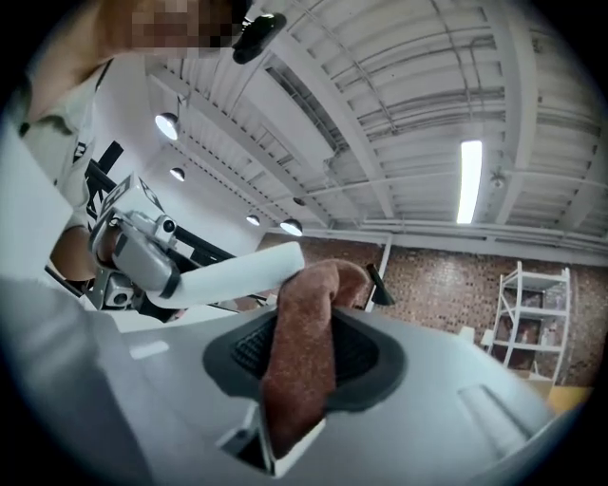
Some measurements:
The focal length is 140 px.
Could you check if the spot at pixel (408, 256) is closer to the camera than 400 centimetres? Yes
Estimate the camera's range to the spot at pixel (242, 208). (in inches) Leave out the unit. 210.7
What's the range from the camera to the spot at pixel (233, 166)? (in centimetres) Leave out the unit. 372.3
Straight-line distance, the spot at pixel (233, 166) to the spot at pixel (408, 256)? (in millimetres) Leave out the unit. 4995
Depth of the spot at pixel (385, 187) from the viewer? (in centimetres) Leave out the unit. 207.7
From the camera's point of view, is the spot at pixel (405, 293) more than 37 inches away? Yes
